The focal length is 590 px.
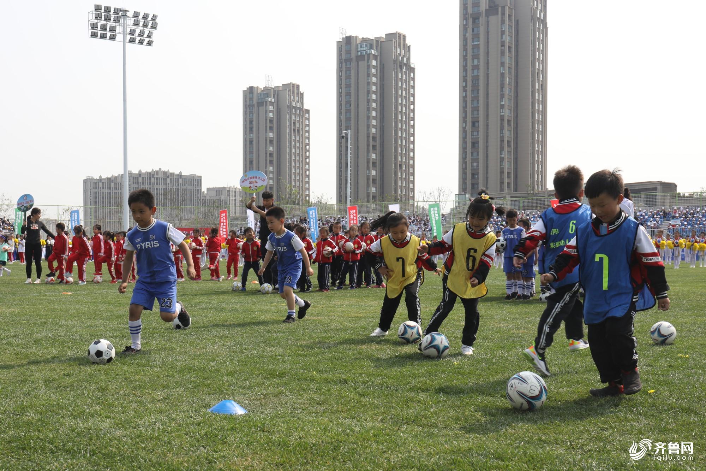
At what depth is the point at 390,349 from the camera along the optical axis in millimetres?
7039

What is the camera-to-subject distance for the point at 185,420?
4191 millimetres

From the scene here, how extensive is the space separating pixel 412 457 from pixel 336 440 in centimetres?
53

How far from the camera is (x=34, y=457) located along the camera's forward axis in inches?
139

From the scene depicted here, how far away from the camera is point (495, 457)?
11.4 ft

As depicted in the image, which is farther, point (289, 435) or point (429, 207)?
point (429, 207)

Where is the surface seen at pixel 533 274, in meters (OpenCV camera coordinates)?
(4.06, 0.88, 13.34)

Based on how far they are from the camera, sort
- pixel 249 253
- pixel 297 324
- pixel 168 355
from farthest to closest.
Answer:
1. pixel 249 253
2. pixel 297 324
3. pixel 168 355

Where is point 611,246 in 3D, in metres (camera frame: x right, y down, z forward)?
(2.04, 0.08, 4.70)

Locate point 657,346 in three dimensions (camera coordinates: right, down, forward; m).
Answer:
(3.57, 1.30, 6.98)

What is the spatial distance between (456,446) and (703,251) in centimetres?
2924

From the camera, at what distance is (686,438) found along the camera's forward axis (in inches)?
148

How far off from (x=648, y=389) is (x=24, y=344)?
6.99m

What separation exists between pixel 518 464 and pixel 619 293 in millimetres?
1910

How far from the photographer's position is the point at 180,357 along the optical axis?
21.6ft

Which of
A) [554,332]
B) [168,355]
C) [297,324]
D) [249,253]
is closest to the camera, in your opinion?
[554,332]

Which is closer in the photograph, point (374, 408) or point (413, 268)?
point (374, 408)

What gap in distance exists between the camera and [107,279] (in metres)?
20.6

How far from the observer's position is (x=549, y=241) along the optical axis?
20.4 ft

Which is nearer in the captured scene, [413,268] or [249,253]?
[413,268]

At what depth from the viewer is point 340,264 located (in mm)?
18328

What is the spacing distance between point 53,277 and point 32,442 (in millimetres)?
16595

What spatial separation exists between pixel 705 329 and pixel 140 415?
7610mm
